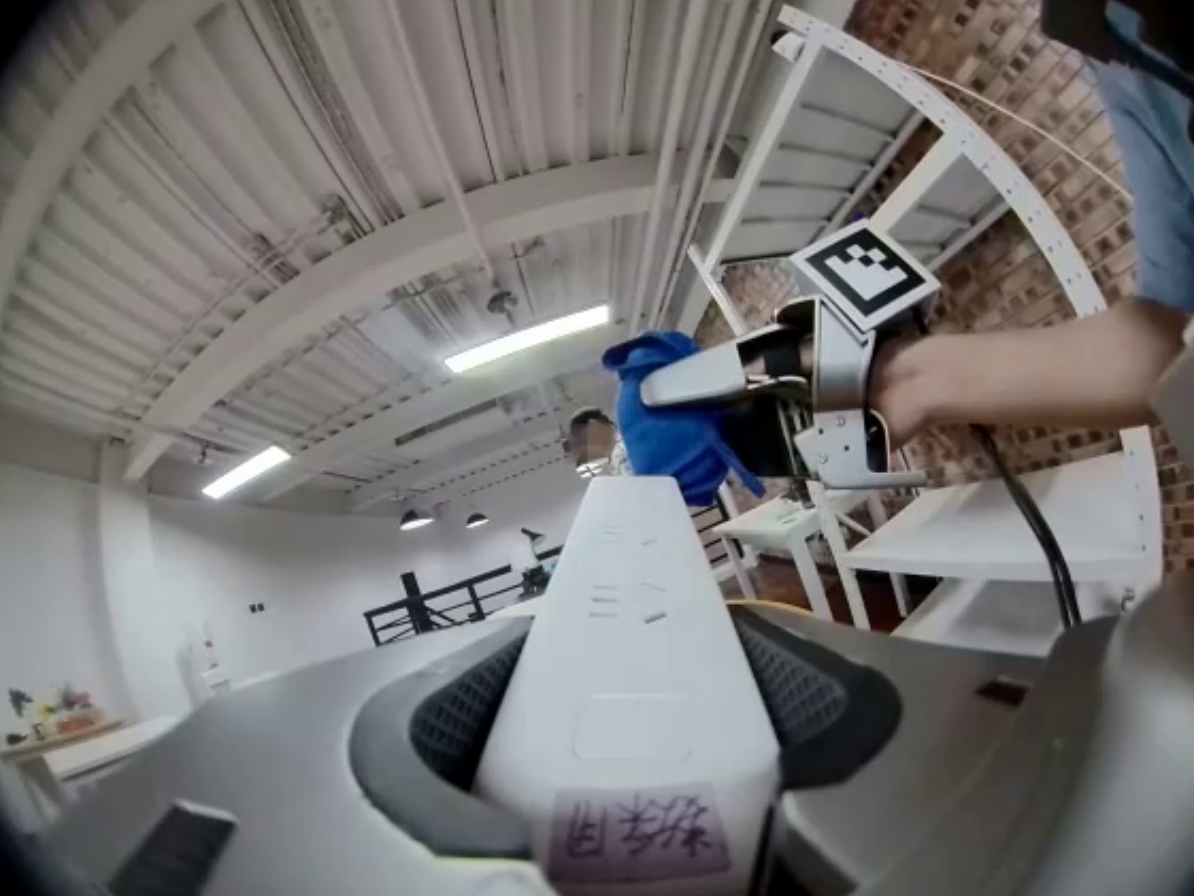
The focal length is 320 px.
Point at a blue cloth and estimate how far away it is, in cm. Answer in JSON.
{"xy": [680, 445], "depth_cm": 19.9}
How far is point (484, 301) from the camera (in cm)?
221.1
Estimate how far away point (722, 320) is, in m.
2.475
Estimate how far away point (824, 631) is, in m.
0.070
